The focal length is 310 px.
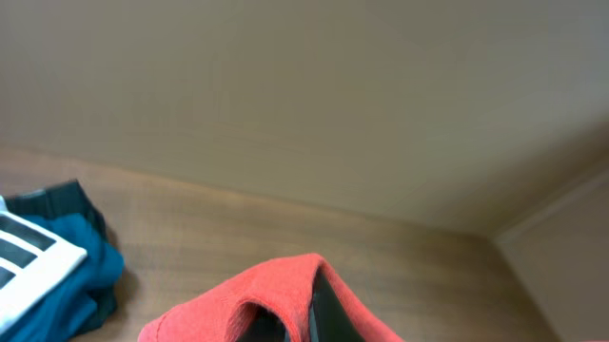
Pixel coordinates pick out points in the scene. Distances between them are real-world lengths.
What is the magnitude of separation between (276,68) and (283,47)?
0.137ft

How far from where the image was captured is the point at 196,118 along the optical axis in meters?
0.630

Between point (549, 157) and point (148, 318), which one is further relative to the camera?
point (549, 157)

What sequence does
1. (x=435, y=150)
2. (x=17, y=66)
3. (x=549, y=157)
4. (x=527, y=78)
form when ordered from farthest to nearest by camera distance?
(x=549, y=157) > (x=435, y=150) > (x=527, y=78) > (x=17, y=66)

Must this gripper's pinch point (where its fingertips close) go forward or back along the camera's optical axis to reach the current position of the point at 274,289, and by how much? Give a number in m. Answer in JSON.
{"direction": "back", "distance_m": 0.019}

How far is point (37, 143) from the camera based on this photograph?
2.098 feet

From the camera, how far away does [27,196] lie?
469mm

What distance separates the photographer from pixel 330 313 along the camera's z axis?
0.213 ft

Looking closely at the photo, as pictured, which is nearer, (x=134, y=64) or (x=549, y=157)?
(x=134, y=64)

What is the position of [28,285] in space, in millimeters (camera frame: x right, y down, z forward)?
(-337, 138, 372)

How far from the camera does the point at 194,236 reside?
64.6cm

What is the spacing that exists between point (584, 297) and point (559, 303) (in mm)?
67

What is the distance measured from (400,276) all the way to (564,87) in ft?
1.827

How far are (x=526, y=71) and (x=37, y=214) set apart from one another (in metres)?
0.905

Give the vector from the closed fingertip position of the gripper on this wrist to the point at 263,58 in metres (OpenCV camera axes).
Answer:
(-0.074, -0.238, 0.458)

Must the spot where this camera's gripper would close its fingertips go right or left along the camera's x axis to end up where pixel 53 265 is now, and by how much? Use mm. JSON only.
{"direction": "left", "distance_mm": 324}

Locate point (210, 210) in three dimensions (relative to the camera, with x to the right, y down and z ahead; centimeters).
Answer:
(-21.6, 8.8, 70.9)

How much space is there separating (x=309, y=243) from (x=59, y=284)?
47.9 centimetres

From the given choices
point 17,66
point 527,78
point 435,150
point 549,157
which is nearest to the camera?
point 17,66

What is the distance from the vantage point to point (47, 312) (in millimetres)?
381

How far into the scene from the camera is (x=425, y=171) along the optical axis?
797 mm

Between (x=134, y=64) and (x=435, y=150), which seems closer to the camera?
(x=134, y=64)

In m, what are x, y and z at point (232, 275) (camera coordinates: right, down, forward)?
(-0.144, 0.206, 0.615)

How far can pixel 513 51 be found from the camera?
0.583 m

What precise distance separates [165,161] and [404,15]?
1.874 ft

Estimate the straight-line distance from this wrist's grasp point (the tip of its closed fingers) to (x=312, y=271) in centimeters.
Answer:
1.1

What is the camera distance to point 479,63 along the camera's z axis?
1.948 feet
